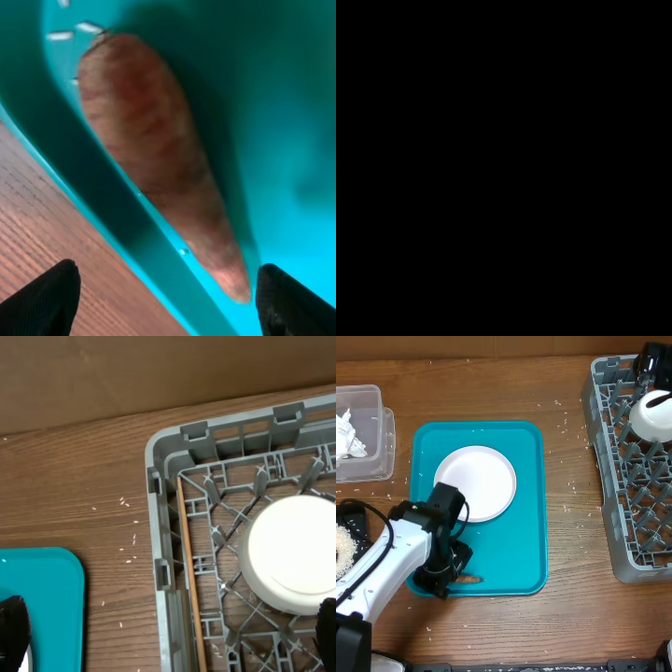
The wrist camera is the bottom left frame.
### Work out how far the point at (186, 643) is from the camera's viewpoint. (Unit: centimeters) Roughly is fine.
The point at (186, 643) sits about 32 centimeters away.

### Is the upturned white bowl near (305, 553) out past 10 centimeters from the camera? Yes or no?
yes

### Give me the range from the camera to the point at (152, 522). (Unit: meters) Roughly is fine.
It's 0.30 meters away.

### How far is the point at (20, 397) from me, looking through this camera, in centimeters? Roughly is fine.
I'd estimate 42 centimeters.

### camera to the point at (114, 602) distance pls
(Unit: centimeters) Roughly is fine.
About 39 centimeters from the camera.

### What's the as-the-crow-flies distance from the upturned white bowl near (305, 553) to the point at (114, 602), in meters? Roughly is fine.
Around 0.25 meters.

